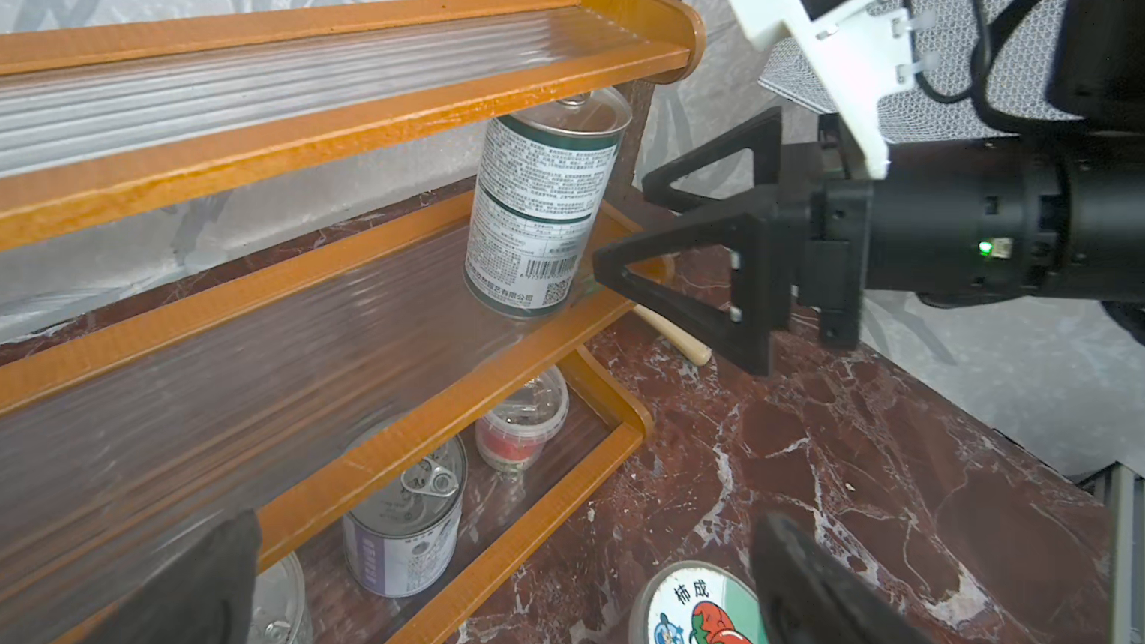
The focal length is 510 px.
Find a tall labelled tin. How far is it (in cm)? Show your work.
Pixel: (543, 202)
Edge pixels: (477, 173), (597, 215)
Apparent size = √((597 − 477)² + (215 − 173)²) = 127 px
True size ≈ 6.8 cm
Distance = focal length × true size / apparent size = 510 × 6.8 / 127 = 27.3 cm
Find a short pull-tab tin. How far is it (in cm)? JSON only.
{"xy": [406, 535], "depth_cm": 26.6}
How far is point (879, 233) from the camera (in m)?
0.193
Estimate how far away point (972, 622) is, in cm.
37.8
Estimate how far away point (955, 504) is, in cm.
44.9
